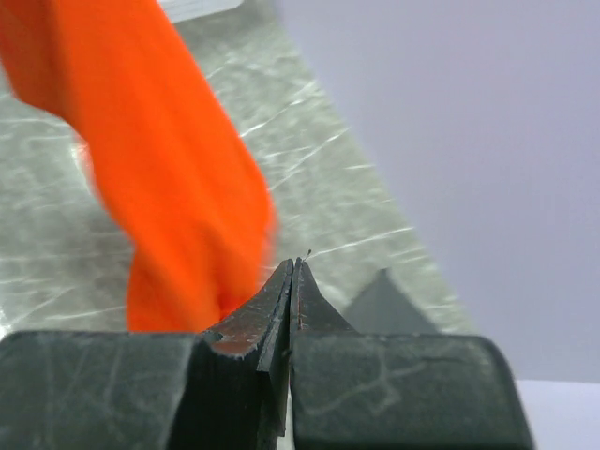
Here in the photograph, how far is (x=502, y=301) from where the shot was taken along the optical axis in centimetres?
66.2

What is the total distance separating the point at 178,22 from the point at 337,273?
0.547 meters

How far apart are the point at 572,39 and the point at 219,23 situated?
588 millimetres

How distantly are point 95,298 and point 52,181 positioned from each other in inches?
6.94

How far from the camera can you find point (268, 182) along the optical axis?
648 mm

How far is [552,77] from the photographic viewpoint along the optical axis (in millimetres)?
458

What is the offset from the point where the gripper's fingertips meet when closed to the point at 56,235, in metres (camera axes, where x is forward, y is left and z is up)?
(0.340, 0.331, 0.002)

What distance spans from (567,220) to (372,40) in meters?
0.418

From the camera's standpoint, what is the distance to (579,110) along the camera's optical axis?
1.479 feet

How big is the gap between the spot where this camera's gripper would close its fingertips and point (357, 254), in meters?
0.537

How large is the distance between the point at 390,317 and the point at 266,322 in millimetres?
589

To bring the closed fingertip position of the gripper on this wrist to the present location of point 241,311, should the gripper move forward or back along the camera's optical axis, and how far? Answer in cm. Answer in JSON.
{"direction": "back", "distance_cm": 5.6}

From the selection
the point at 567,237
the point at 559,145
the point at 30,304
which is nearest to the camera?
the point at 30,304

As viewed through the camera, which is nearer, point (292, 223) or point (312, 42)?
point (292, 223)

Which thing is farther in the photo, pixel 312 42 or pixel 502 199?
pixel 312 42

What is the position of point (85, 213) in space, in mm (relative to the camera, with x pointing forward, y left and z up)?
(513, 311, 14)

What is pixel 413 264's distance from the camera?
72.2 cm

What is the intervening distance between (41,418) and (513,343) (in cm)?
80.0

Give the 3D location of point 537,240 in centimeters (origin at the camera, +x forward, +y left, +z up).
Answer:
(56.4, -35.6, -2.7)

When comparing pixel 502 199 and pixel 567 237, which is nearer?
pixel 567 237

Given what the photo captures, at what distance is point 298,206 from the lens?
2.156 ft

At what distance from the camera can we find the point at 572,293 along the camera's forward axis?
559mm

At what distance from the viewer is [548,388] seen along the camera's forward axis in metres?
0.642

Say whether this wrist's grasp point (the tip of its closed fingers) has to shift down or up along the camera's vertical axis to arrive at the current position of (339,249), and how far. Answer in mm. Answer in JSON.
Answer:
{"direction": "down", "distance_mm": 29}

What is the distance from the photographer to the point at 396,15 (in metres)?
0.577

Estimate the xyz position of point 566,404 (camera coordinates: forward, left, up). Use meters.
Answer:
(0.586, -0.417, -0.292)

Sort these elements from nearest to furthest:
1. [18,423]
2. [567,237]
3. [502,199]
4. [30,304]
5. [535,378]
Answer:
1. [18,423]
2. [30,304]
3. [567,237]
4. [502,199]
5. [535,378]
